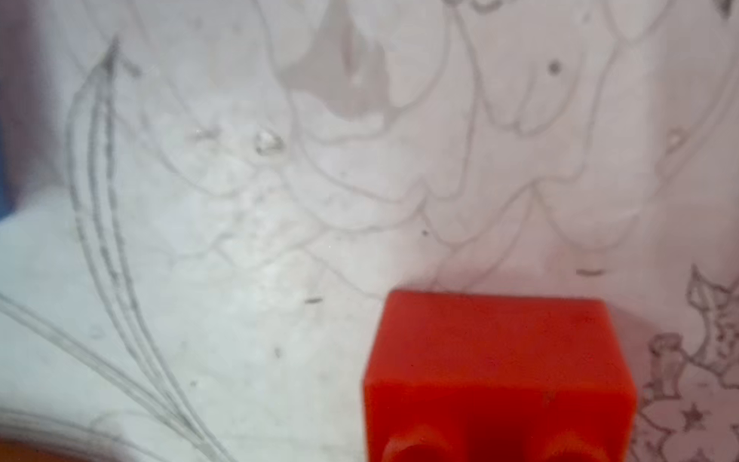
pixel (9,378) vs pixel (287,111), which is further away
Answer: Pixel (9,378) sits farther back.
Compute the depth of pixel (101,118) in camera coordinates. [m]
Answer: Approximately 0.073m.
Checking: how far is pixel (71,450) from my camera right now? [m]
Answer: 0.099m from the camera.
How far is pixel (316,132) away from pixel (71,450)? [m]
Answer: Just about 0.073m.
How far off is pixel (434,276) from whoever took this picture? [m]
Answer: Maybe 0.072m.
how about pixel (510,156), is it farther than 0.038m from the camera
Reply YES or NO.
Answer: YES
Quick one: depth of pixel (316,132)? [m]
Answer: Roughly 0.067m.
